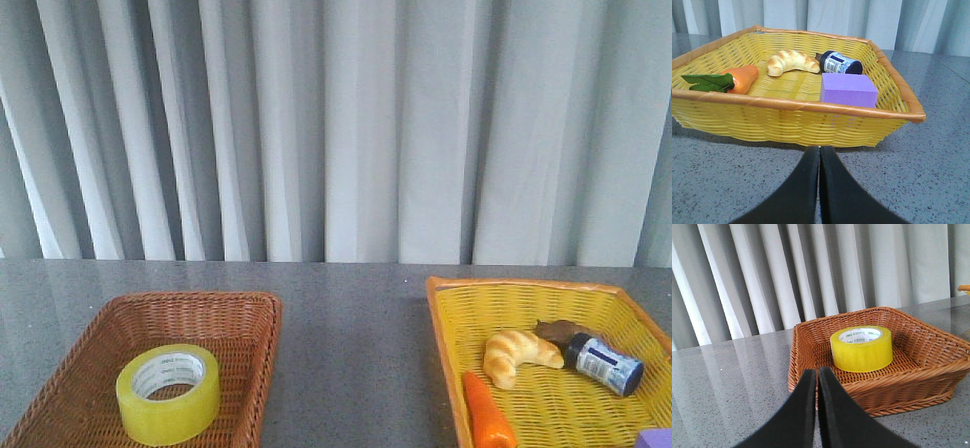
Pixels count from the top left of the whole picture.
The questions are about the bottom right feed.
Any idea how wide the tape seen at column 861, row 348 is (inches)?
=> Just about 4.3 inches.
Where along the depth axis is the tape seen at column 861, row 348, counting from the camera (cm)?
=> The tape seen at column 861, row 348 sits about 37.9 centimeters away.
